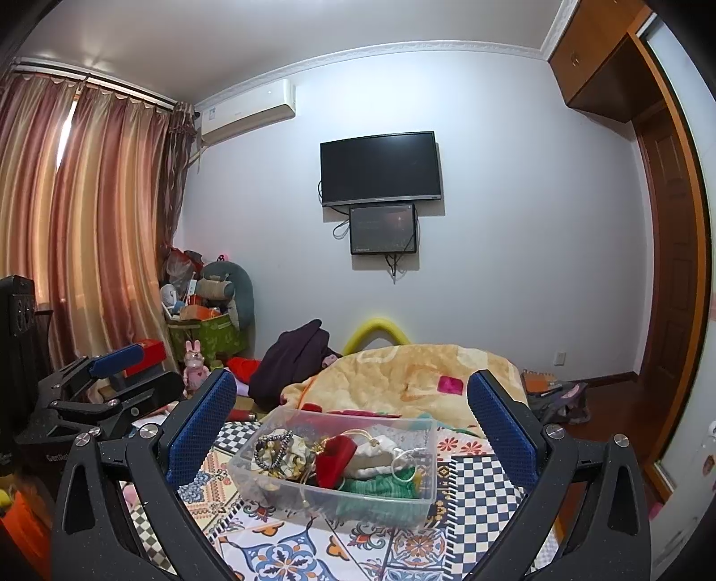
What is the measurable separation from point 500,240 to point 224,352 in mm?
1866

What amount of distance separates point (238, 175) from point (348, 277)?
1168 mm

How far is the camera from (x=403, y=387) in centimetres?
83.8

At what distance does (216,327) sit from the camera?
5.341 feet

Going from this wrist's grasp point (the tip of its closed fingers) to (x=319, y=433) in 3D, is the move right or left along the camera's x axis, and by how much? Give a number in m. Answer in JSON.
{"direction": "left", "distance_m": 0.050}

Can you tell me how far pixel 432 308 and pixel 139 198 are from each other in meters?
2.165

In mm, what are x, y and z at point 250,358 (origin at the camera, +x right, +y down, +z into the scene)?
(-757, 470, 1992)

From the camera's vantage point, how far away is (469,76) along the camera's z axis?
1.304 m

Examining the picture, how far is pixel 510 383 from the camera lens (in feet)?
2.516

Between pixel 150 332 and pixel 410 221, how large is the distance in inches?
72.74

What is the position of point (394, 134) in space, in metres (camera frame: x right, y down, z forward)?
(0.273, -0.984, 1.455)

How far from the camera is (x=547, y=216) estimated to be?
134.5 centimetres

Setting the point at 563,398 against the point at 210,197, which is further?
the point at 210,197

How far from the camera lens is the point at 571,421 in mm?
1078

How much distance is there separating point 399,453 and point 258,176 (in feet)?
6.524

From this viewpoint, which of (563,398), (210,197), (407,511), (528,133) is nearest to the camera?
(407,511)

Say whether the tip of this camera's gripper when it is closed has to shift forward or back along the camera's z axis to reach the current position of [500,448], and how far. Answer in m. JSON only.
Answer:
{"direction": "back", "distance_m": 0.046}

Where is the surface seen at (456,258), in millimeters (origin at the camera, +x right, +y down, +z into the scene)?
(635, -230, 1551)

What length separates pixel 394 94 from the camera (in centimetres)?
147.0

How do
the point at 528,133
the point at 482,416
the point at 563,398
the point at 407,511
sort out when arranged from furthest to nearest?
the point at 528,133 → the point at 563,398 → the point at 407,511 → the point at 482,416

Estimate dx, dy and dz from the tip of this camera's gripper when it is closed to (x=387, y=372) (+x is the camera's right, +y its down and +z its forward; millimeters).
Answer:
(127, 220, 778)

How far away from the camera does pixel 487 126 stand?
1.355 metres

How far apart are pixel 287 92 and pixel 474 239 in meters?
1.620

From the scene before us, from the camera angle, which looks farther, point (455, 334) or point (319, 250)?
point (319, 250)

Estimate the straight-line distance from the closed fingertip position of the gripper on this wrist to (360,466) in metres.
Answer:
0.248

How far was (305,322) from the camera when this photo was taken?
73.46 inches

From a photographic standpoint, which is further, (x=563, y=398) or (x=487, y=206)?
(x=487, y=206)
